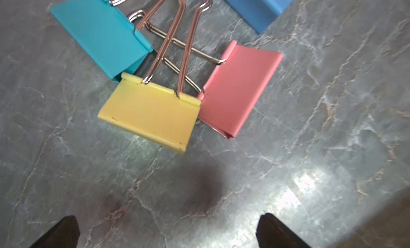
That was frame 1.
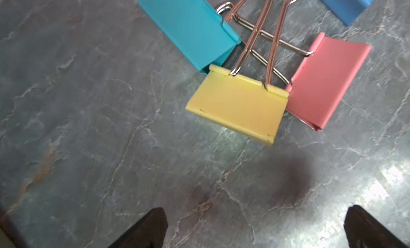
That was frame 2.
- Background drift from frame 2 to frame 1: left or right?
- left
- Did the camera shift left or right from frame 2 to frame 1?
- right
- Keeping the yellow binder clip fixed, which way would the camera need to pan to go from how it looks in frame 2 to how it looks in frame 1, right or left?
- right
